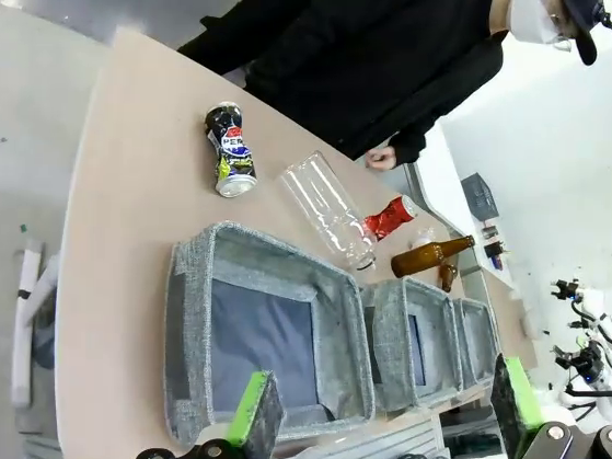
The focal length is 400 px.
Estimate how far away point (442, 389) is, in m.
0.76
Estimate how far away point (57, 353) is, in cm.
30.4
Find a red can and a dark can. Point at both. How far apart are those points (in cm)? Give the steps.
Red can: at (399, 213), depth: about 75.8 cm
Dark can: at (237, 178), depth: about 51.0 cm
Gap in the image plane: about 26.9 cm
Depth gap = 75.8 - 51.0 = 24.8 cm
Distance = sqrt(gap in the image plane^2 + depth gap^2) = sqrt(26.9^2 + 24.8^2) = 36.6 cm
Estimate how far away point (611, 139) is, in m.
2.58
